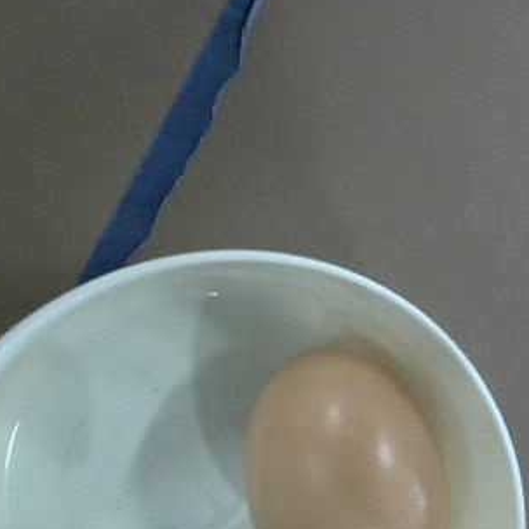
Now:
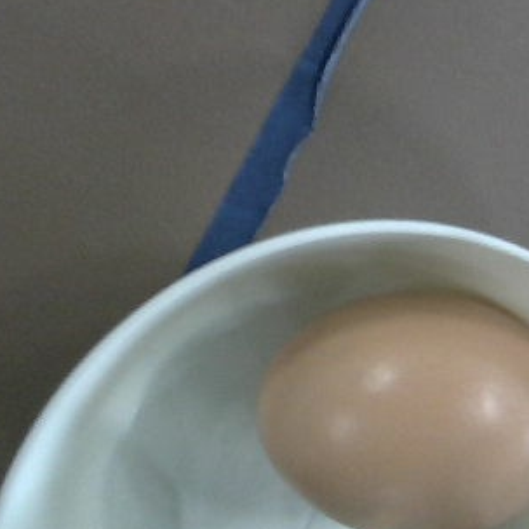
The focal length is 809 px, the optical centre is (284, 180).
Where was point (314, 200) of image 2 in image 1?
[240, 132]
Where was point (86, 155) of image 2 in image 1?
[35, 92]
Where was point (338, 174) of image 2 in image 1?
[262, 109]
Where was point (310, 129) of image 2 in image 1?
[237, 69]
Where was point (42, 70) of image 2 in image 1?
out of view
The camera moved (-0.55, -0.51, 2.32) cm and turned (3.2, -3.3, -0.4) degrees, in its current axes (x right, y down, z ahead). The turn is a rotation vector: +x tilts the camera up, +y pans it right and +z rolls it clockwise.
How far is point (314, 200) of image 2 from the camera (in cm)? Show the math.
Same point in image 1: (240, 132)
Lens distortion: small
With the camera's turn undone = (240, 132) rotated by (-3.2, 3.3, 0.4) degrees = (287, 177)
Disparity in x = 287 - 314 = -27 px
Pixels from centre = 287 - 284 = 3 px
Depth = (focal length * move right - pixels from centre * move ahead) / disparity = (809 * (-0.55) - 3 * 2.32) / (-27) = (-444.95 - 6.96) / (-27) = -451.91 / (-27) = 16.7 cm
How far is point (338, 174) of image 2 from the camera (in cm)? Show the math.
Same point in image 1: (262, 109)
Lens distortion: small
With the camera's turn undone = (262, 109) rotated by (-3.2, 3.3, 0.4) degrees = (309, 154)
Disparity in x = 309 - 338 = -29 px
Pixels from centre = 309 - 284 = 25 px
Depth = (focal length * move right - pixels from centre * move ahead) / disparity = (809 * (-0.55) - 25 * 2.32) / (-29) = (-444.95 - 58) / (-29) = -502.95 / (-29) = 17.3 cm
